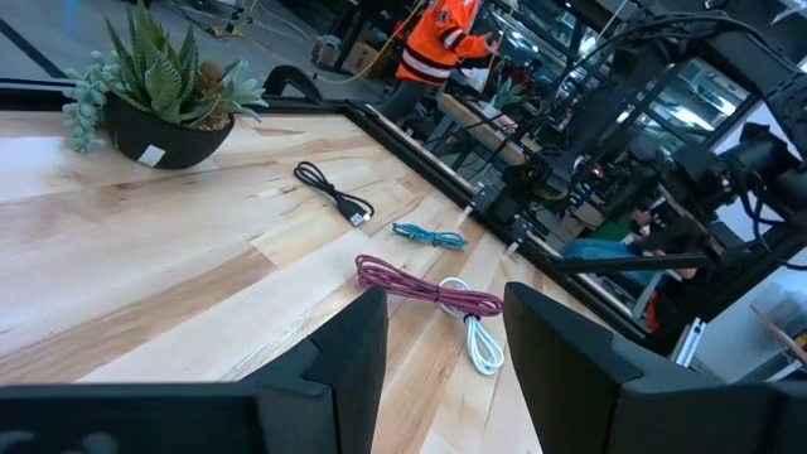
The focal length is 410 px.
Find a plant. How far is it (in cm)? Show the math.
Position in the image: (508, 92)
Opposite edges: (495, 106), (518, 84)
Size in pixels = sqrt((518 - 495)^2 + (106 - 84)^2) = 32 px
Actual size: about 17.6 cm
Depth = focal length * actual size / size in pixels = 410 * 17.6 / 32 = 225.5 cm
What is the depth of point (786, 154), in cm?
45.7
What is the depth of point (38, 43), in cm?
179.9
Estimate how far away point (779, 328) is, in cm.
327.9
